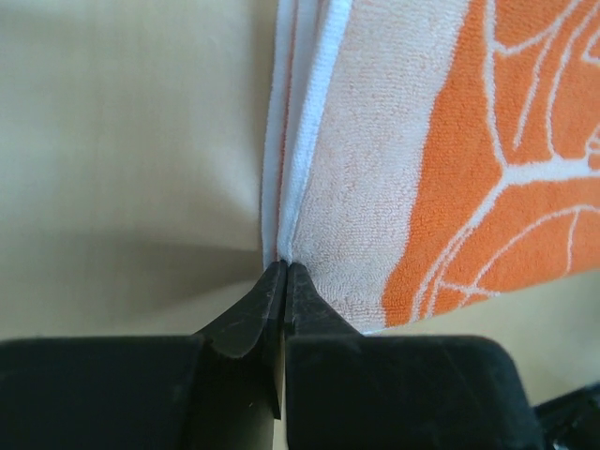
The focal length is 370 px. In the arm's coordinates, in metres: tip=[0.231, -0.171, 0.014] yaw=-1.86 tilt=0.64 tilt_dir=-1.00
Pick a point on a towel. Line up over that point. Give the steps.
Towel: at (432, 168)
Where the gripper would land: (285, 266)
Error right in the image ≈ 0.067 m
Error up in the image ≈ 0.035 m
Image right, in the arm's axes = (cos(yaw), sin(yaw)) = (cos(-1.86), sin(-1.86)) = (-0.285, -0.958)
Image up, in the arm's axes = (-sin(yaw), cos(yaw)) = (0.958, -0.285)
Move = error right × image right + error up × image up = 0.067 × (-0.285, -0.958) + 0.035 × (0.958, -0.285) = (0.014, -0.074) m
Goal = tip + move = (0.231, -0.171) + (0.014, -0.074) = (0.245, -0.245) m
Distance to move = √(0.014² + (-0.074)²) = 0.075 m
Lined up already (within 0.02 m)? 0.075 ≥ 0.02, so no
